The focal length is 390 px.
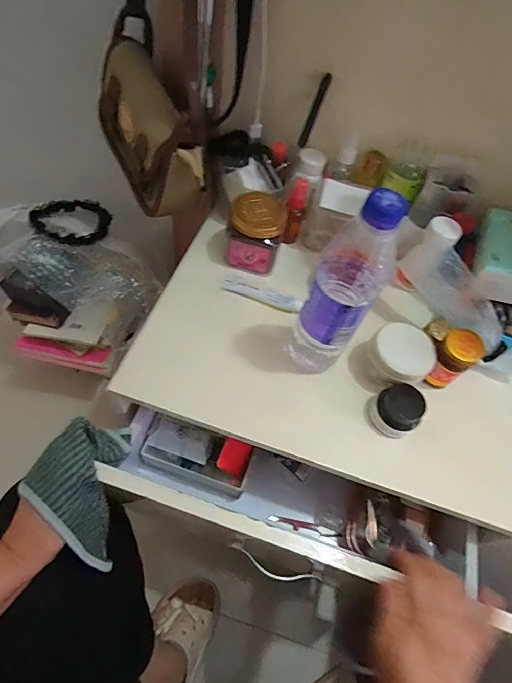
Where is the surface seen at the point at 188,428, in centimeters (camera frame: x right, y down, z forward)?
(-8.7, 11.2, 49.9)

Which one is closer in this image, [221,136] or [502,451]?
[502,451]

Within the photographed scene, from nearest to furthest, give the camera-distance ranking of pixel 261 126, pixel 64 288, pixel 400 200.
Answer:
pixel 400 200, pixel 261 126, pixel 64 288

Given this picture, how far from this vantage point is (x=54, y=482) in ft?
1.152

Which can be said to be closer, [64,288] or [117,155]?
[117,155]

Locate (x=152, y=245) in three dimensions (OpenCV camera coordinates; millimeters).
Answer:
(-193, -179, 721)

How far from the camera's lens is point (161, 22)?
0.466 metres

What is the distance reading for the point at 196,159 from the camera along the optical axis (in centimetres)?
45.0

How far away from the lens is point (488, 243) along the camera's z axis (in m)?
0.479

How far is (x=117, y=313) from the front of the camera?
68.8 centimetres

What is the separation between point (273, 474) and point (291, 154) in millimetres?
440

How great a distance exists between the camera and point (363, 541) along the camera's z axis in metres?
0.491

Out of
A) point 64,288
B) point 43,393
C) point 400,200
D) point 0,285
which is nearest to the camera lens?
point 400,200

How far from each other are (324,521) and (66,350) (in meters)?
0.552

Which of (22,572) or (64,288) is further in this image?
(64,288)

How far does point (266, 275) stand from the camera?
1.715ft

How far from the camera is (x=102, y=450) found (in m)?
0.391

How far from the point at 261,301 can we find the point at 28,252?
0.396 m

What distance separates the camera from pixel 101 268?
647mm

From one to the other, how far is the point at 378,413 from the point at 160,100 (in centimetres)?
43.6

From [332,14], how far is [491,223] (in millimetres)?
306

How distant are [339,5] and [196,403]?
468 millimetres

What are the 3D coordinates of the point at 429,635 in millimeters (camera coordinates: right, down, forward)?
(147, 248, 327)
